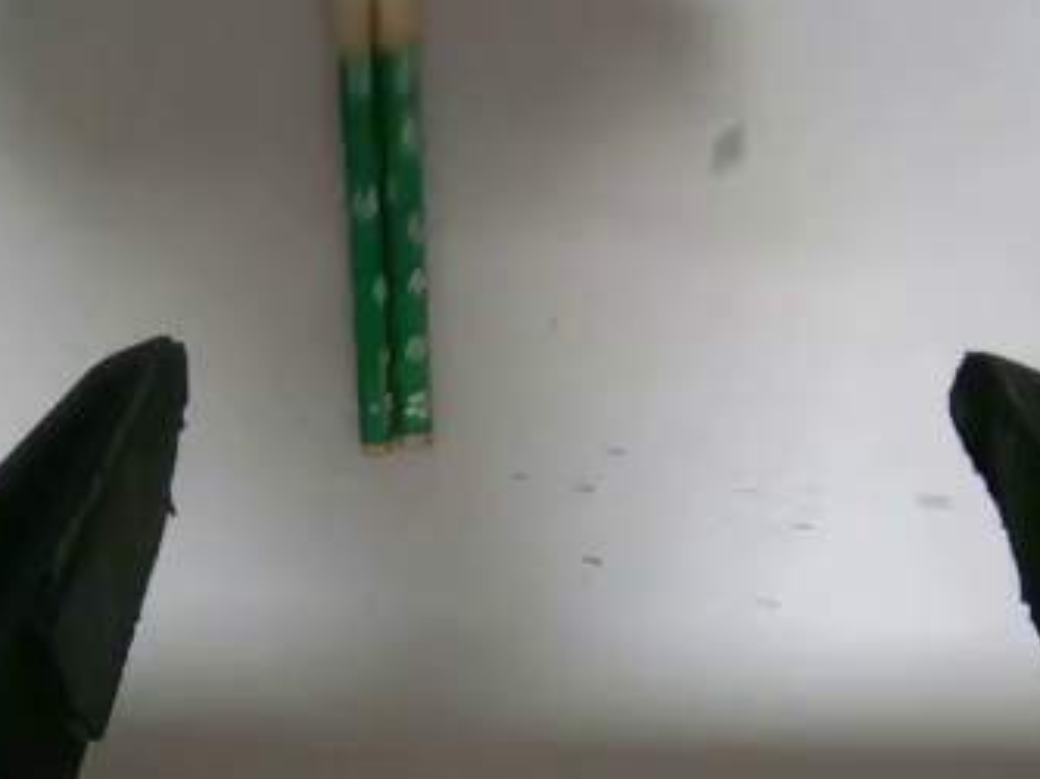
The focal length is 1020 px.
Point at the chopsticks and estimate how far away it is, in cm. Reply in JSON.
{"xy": [390, 216], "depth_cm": 20.0}
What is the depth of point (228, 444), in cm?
21.4
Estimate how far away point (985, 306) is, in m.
0.233
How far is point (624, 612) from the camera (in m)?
0.238
